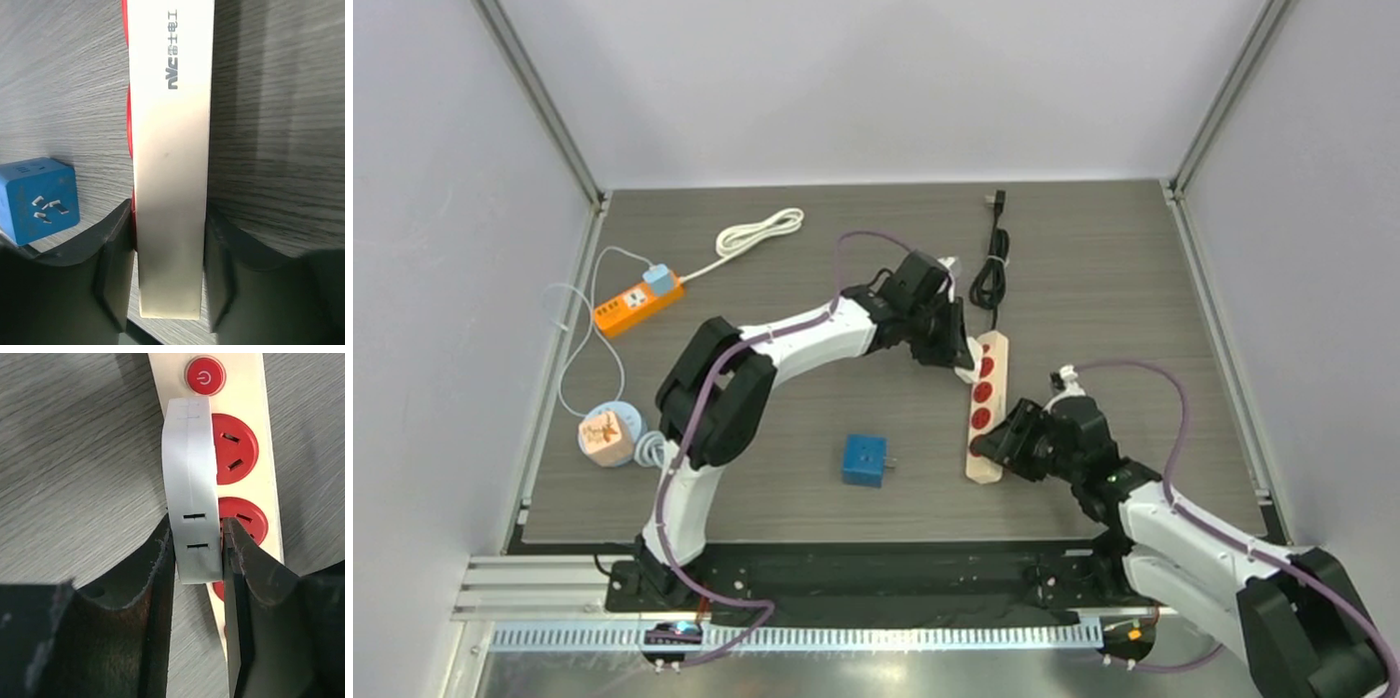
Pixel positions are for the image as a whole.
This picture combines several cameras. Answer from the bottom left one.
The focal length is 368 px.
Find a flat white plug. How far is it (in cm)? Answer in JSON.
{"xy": [192, 485], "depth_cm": 11.9}
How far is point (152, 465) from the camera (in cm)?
19.6
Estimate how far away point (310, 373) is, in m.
0.245
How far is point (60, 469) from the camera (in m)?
0.167
